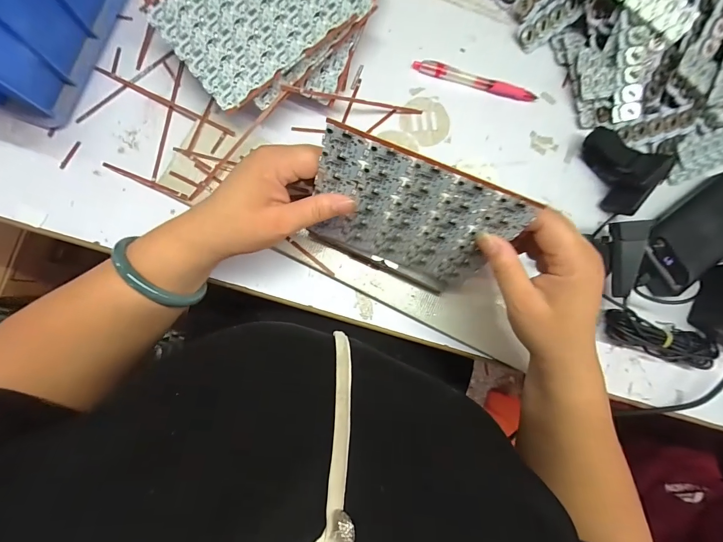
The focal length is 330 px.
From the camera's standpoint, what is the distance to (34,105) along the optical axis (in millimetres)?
297

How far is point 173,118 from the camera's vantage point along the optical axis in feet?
1.069

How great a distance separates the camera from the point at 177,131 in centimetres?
32.2

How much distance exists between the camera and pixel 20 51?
26.2cm

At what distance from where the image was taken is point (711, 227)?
0.359 metres

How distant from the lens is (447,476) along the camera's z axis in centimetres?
21.7

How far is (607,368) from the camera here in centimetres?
35.8

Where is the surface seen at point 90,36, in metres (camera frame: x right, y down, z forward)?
(-0.252, -0.219, 0.311)

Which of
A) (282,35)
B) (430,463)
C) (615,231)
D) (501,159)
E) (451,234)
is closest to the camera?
(430,463)

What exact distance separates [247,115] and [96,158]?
14.7 centimetres

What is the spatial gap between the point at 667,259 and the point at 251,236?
1.369ft

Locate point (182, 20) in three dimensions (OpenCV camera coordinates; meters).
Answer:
(-0.156, -0.218, 0.291)

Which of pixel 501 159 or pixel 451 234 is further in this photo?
pixel 501 159

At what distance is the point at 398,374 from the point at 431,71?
319 mm

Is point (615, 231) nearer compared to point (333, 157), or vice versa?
point (333, 157)

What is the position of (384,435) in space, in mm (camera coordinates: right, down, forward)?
(16, 115, 234)

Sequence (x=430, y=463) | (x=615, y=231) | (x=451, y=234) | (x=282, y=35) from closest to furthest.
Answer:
(x=430, y=463) → (x=451, y=234) → (x=282, y=35) → (x=615, y=231)

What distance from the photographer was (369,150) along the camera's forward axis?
0.215 metres

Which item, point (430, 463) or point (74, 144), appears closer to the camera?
point (430, 463)

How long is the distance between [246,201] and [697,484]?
865 millimetres

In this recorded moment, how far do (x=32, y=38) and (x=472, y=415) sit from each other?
1.451 feet

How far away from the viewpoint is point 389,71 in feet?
1.186

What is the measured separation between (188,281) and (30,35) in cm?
23.4
